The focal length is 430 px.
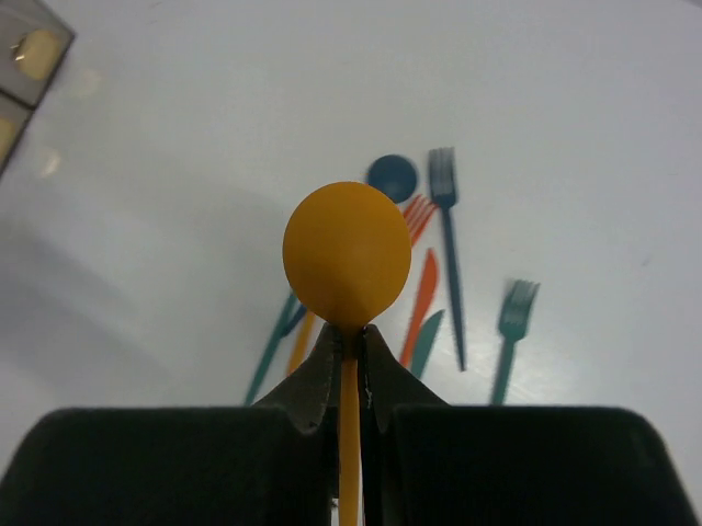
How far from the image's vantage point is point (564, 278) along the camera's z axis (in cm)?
33.9

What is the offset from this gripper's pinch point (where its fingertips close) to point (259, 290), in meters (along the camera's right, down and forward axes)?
(-0.077, -0.003, 0.203)

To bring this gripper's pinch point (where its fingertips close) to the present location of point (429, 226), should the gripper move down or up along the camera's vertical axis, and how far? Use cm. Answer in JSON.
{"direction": "up", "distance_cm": 5.5}

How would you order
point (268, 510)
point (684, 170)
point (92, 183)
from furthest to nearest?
point (92, 183) > point (684, 170) > point (268, 510)

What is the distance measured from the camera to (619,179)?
0.343 metres

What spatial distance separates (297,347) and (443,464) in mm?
321

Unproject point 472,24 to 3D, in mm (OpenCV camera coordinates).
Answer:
(98, -204, 361)

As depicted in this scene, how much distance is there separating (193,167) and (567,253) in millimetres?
315

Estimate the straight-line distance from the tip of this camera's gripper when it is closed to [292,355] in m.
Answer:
0.208

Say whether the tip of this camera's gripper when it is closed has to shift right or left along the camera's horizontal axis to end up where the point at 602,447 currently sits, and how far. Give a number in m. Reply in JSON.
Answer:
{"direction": "right", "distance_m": 0.021}

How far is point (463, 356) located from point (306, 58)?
0.920ft

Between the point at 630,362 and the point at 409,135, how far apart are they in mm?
249

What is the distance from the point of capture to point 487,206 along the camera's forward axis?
0.347 m

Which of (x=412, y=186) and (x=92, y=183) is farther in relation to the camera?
(x=92, y=183)

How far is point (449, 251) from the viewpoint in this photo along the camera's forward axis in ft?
1.128

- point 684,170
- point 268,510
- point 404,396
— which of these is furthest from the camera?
point 684,170

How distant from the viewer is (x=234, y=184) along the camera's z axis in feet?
1.185

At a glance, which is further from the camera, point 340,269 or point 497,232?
point 497,232

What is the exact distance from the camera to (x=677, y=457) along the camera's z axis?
0.323 m

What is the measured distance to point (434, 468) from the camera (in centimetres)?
3.2

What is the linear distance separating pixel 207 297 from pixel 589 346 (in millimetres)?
306

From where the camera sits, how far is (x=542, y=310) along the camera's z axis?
33.7 centimetres

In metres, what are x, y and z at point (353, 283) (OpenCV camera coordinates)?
(-0.001, 0.005, 0.132)

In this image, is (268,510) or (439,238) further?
(439,238)

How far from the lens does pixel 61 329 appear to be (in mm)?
359

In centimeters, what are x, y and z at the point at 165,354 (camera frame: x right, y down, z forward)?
(-15.7, 7.3, 35.2)

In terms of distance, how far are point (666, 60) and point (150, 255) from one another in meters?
0.456
